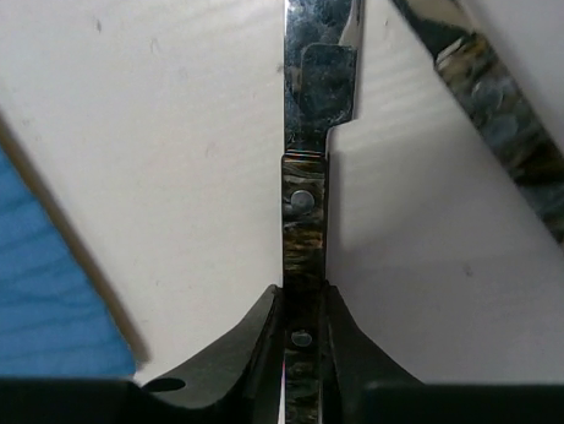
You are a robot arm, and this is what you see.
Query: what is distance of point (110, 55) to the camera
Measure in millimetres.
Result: ~134 millimetres
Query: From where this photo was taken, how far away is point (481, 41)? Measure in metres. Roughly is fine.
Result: ~0.10 metres
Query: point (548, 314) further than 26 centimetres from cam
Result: no
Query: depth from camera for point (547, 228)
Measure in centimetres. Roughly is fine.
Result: ~11 centimetres
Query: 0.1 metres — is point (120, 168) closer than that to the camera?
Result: no
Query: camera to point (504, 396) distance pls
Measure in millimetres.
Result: ~31 millimetres
